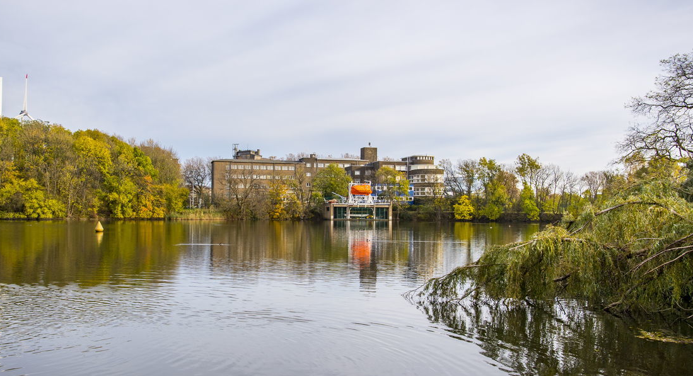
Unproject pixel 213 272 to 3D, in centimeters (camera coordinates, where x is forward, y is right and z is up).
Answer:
(2067, -534, -339)

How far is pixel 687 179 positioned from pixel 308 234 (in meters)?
37.1

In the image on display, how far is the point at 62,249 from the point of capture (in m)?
27.5

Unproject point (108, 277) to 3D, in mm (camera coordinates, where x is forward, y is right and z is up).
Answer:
(18294, -8534, -3215)

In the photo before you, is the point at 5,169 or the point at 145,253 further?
the point at 5,169

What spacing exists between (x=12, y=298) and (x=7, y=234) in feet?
90.5

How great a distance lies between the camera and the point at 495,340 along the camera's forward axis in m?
11.3

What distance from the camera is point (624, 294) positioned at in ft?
38.9

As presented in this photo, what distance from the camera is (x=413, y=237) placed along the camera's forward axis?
47.7 m

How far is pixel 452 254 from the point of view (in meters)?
31.4

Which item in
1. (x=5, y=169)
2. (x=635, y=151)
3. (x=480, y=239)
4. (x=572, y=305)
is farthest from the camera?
(x=5, y=169)

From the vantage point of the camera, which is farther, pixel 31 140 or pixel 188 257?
pixel 31 140

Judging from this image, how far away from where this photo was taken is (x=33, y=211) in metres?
62.7

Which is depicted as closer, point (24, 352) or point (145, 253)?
point (24, 352)

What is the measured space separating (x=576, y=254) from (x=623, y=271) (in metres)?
1.14

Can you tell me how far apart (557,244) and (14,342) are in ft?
39.5

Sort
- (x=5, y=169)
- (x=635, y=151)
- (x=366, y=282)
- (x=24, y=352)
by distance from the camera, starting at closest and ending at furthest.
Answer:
(x=24, y=352) → (x=366, y=282) → (x=635, y=151) → (x=5, y=169)

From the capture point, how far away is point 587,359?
1013cm

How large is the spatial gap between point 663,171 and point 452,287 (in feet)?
27.9

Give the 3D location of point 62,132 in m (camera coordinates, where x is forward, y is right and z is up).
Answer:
(68.06, -38.20, 7.44)

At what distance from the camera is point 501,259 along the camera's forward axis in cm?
1360

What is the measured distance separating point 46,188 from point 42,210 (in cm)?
315

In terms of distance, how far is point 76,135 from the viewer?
75397mm
